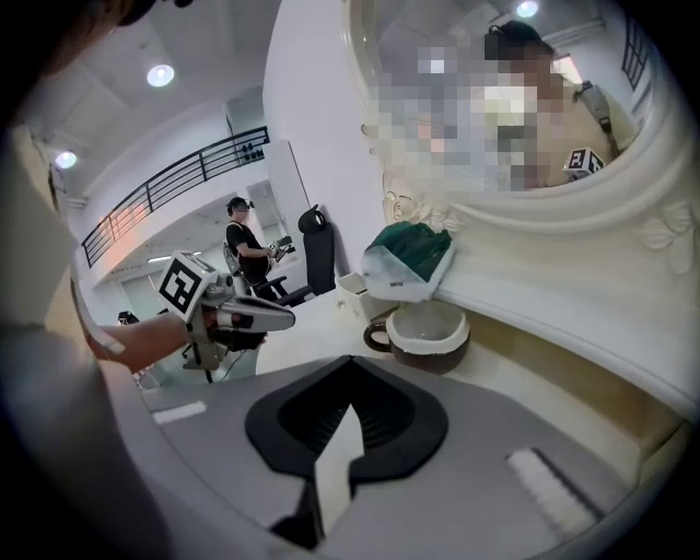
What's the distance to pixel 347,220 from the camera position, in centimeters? 74 cm
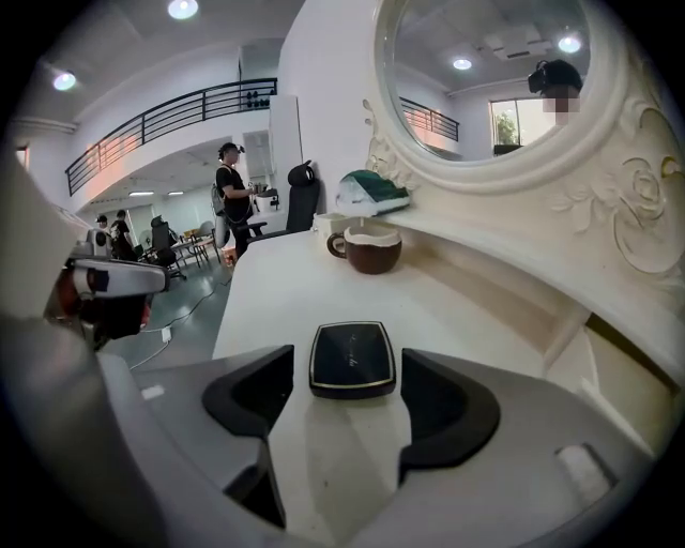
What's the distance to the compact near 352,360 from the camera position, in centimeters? 11 cm
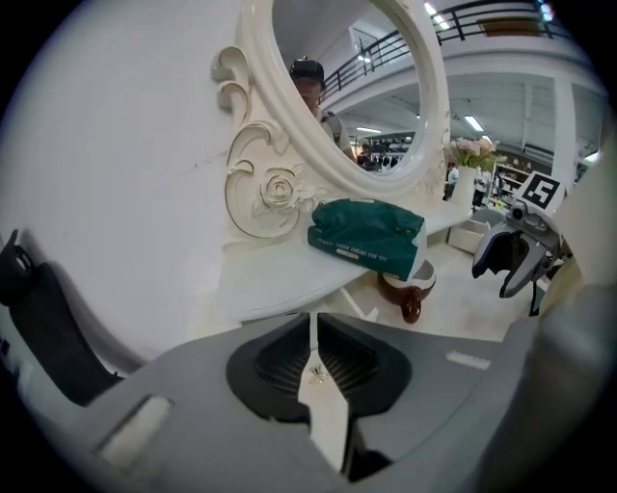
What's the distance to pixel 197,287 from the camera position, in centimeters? 27 cm
